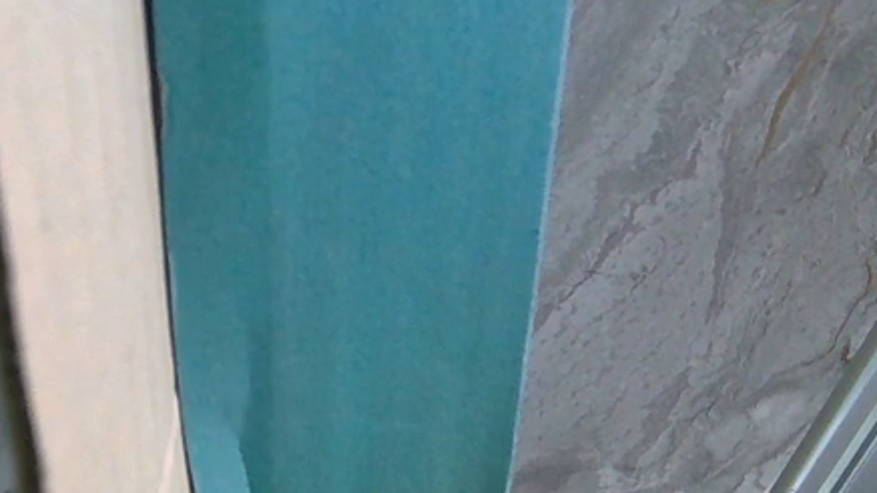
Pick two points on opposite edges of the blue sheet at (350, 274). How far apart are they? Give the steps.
Real size ≈ 2.7 cm
Opposite edges: (171, 274), (534, 274)
Apparent size = 534 − 171 = 363 px
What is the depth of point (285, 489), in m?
0.063
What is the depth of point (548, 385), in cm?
22.2
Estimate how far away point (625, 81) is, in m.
0.191
